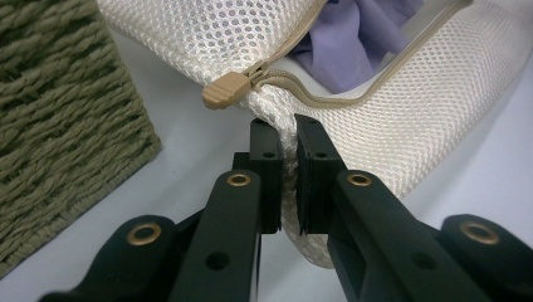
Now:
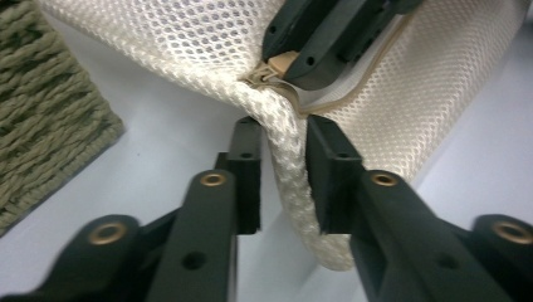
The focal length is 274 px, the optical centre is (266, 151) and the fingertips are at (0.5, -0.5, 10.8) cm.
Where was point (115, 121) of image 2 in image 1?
[155, 140]
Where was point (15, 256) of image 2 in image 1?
[64, 258]
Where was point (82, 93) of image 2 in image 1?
[135, 116]
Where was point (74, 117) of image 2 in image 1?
[125, 136]
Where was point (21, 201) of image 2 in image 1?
[72, 209]
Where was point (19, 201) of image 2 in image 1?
[70, 209]
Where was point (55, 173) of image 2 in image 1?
[103, 184]
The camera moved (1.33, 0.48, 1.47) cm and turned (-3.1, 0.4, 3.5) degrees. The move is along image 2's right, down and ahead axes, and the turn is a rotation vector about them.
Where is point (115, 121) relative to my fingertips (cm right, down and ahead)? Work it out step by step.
In image 1: (155, 140)
Lens distortion: small
Corrected for the turn = (155, 140) rotated by (3.1, -0.4, -3.5) degrees = (152, 132)
Disparity in x = 152 − 115 = 37 px
Pixels from centre = 152 − 266 = -114 px
Depth = (focal length × move right − pixels from centre × move ahead) / disparity = (274 × 1.33 − (-114) × 1.47) / 37 = (364.42 − (-167.58)) / 37 = 532 / 37 = 14.4 cm
Right of the camera = (x − centre x) × depth / focal length = (115 − 266) × 14.4 / 274 = -7.9 cm
Down from the camera = (y − centre y) × depth / focal length = (121 − 151) × 14.4 / 274 = -1.6 cm
Offset = (right, down, depth) − fingertips = (-7.9, -1.6, 14.4) − (0.5, -0.5, 10.8) = (-8.4, -1.1, 3.6) cm
Would the fingertips close on that exact spot? no
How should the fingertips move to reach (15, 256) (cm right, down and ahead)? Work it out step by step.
In image 1: (64, 258)
Lens distortion: small
Corrected for the turn = (64, 258) rotated by (3.1, -0.4, -3.5) degrees = (72, 254)
Disparity in x = 72 − 15 = 57 px
Pixels from centre = 72 − 266 = -194 px
Depth = (focal length × move right − pixels from centre × move ahead) / disparity = (274 × 1.33 − (-194) × 1.47) / 57 = (364.42 − (-285.18)) / 57 = 649.6 / 57 = 11.4 cm
Right of the camera = (x − centre x) × depth / focal length = (15 − 266) × 11.4 / 274 = -10.4 cm
Down from the camera = (y − centre y) × depth / focal length = (256 − 151) × 11.4 / 274 = 4.4 cm
Offset = (right, down, depth) − fingertips = (-10.4, 4.4, 11.4) − (0.5, -0.5, 10.8) = (-10.9, 4.9, 0.6) cm
Would the fingertips close on that exact spot? no
